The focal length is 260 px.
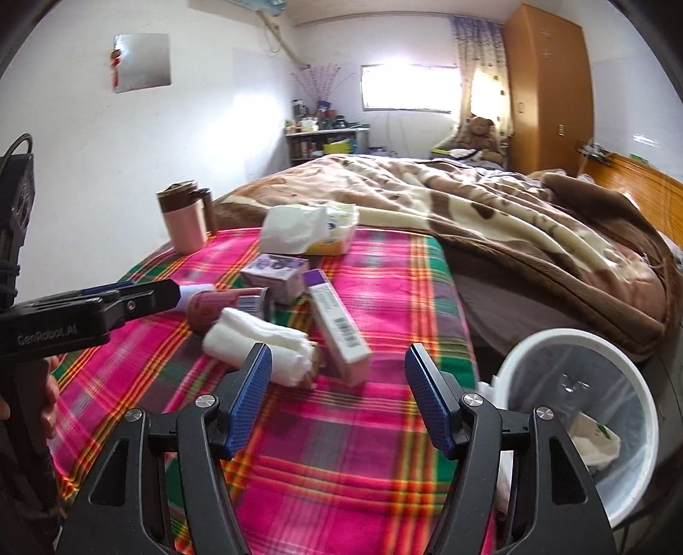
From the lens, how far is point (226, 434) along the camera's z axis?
0.067m

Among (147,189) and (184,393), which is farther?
(147,189)

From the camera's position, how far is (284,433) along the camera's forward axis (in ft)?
0.573

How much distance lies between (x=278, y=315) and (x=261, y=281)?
0.045 m

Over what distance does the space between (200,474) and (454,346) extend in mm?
238

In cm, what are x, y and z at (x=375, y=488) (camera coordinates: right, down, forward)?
(2.6, 13.4, 13.4)

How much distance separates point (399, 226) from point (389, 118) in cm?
223.6

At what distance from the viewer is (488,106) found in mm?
1705

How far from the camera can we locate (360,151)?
87.11 inches

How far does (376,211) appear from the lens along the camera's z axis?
638 mm

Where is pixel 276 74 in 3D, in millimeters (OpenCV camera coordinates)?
(-534, -1897, 1786)

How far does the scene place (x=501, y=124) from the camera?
1730 millimetres

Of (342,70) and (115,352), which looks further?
(342,70)

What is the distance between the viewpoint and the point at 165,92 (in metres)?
0.938

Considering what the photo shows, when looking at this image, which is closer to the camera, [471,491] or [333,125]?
[471,491]

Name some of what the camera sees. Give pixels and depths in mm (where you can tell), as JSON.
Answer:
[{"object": "cloth", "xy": [285, 361], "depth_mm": 176}, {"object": "white bin", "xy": [598, 410]}]

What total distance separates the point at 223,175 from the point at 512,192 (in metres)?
1.689

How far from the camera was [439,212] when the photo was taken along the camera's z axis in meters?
0.704
